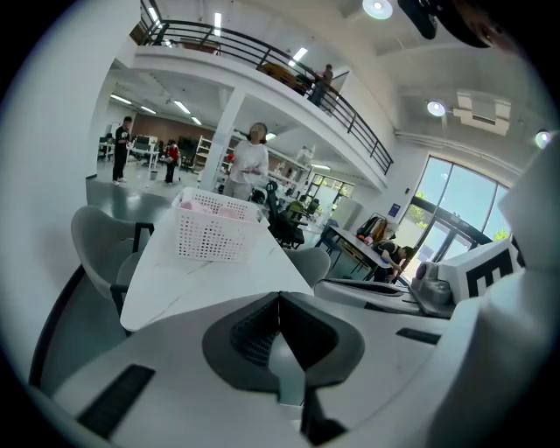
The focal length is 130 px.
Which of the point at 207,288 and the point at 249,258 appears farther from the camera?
the point at 249,258

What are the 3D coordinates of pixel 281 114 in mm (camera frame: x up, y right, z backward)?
(2308, 52, -2274)

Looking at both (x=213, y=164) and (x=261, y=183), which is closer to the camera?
(x=213, y=164)

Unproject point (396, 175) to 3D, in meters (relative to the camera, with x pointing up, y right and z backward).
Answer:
(1.877, 4.421, -3.827)

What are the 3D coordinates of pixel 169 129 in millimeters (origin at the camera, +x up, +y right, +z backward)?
(4663, -5330, -4504)

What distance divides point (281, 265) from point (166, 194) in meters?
3.39

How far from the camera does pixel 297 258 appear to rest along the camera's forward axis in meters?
1.08

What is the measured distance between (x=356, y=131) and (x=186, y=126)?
724.4cm

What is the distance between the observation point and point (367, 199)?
15.579ft

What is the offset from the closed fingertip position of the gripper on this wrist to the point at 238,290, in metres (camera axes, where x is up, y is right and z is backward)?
(-0.184, -0.155, -0.336)

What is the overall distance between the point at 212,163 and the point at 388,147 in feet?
18.77

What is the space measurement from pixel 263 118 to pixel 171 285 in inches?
177.24

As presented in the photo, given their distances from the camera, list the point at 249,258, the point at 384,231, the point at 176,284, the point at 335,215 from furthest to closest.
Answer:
the point at 335,215 → the point at 384,231 → the point at 249,258 → the point at 176,284

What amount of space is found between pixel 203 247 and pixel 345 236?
2.25m

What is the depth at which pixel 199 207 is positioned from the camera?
404mm

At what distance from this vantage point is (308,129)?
254.6cm

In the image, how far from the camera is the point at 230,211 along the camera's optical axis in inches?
25.24

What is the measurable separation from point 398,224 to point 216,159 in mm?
5600

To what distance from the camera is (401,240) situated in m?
3.54

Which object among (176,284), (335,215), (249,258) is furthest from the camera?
(335,215)

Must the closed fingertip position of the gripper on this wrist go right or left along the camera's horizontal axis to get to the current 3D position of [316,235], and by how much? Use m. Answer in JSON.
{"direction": "right", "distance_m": 1.353}

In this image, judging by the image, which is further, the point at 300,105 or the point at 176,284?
the point at 300,105

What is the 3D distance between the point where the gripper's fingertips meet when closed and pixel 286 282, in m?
0.53

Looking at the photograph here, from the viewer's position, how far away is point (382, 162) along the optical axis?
12.645 feet

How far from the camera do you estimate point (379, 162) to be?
3.81 metres

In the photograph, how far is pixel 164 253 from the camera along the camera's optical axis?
0.41 meters

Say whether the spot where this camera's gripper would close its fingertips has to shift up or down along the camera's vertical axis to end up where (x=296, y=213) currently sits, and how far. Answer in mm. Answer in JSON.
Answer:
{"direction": "up", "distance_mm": 259}
